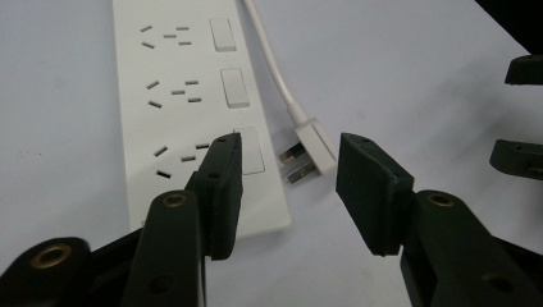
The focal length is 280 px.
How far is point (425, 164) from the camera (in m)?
0.223
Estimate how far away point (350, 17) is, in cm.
26.3
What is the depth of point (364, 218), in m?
0.089
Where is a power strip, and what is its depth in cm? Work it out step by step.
Pixel: (188, 96)
Edge pixels: (121, 123), (263, 111)
Apparent size = √((263 - 121)² + (123 - 111)²) = 143 px
Actual size ≈ 8.4 cm
Distance = focal length · actual size / apparent size = 280 · 8.4 / 143 = 16.4 cm
